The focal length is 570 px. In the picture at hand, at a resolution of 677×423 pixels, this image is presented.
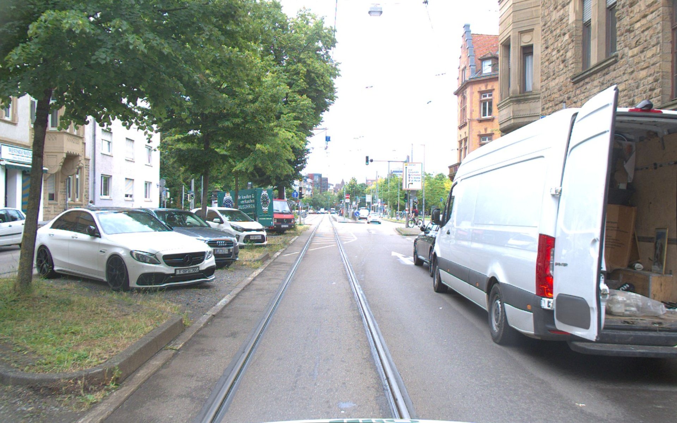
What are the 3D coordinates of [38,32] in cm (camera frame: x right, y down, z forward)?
(-301, -164, 560)

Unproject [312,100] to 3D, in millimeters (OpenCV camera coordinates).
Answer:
(-1838, -6055, 33622)

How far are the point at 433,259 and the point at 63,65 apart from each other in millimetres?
7407

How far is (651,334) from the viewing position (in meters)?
5.36

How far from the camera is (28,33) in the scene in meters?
5.24

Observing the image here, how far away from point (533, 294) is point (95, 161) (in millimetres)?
35971

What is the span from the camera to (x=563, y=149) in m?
5.49

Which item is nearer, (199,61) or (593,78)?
(199,61)

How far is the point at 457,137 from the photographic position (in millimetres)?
56995

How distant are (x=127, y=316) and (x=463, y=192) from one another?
18.0 feet

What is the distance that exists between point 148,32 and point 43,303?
3658 mm

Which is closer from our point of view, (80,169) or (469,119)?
(80,169)

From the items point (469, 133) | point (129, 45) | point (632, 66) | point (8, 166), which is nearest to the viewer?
point (129, 45)

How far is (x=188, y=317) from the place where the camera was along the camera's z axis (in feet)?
24.6

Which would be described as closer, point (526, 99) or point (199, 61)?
point (199, 61)

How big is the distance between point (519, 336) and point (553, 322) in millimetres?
1359

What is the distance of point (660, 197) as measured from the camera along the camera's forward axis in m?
6.80

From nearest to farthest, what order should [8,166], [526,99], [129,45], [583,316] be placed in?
[583,316] → [129,45] → [526,99] → [8,166]

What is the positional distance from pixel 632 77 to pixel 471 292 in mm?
7458

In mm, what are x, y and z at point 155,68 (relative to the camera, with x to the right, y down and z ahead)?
(-2390, -1680, 7208)

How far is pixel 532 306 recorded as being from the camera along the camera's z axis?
5.62m

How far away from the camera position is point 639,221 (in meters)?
7.28

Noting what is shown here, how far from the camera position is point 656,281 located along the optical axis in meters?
6.41
